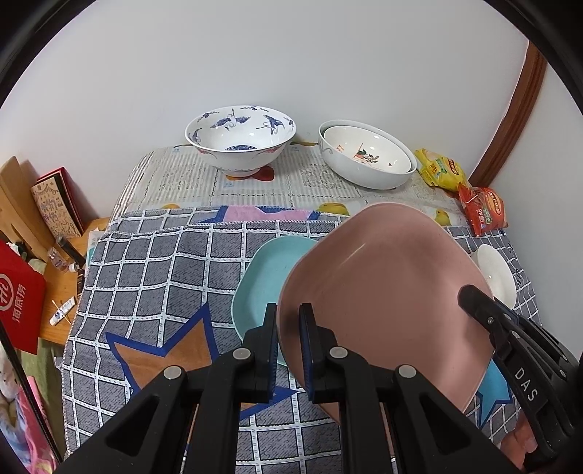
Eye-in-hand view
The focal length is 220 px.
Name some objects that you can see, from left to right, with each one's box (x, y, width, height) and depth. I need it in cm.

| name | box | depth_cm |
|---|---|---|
| blue and white bowl | [185, 105, 111, 72] | 38.5 |
| turquoise plate | [231, 236, 86, 104] | 23.9 |
| white bowl | [318, 120, 99, 70] | 32.6 |
| white bowl | [324, 126, 87, 48] | 43.1 |
| yellow snack bag | [414, 148, 52, 44] | 40.1 |

